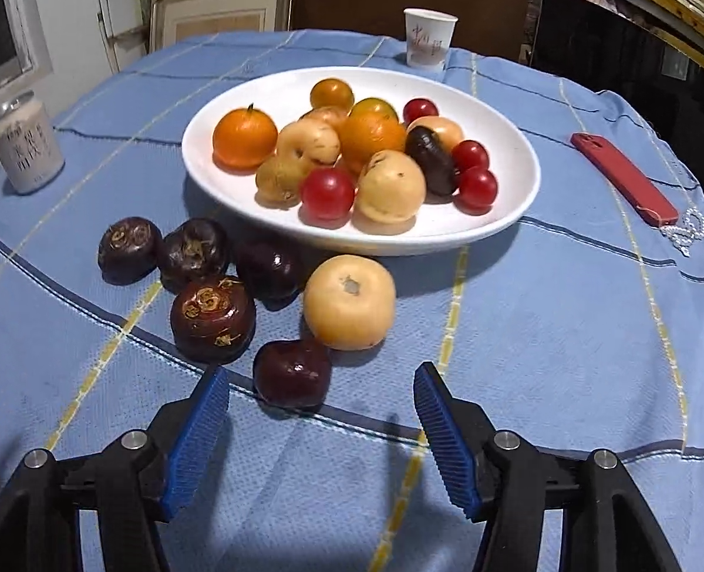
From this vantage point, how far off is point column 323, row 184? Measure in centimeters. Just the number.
18.9
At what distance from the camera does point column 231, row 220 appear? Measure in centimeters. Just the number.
21.6
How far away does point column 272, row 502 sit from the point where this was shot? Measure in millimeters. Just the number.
122
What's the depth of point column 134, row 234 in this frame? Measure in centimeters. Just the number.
17.9
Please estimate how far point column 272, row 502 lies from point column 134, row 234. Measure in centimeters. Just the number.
16.0
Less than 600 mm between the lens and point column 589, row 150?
yes
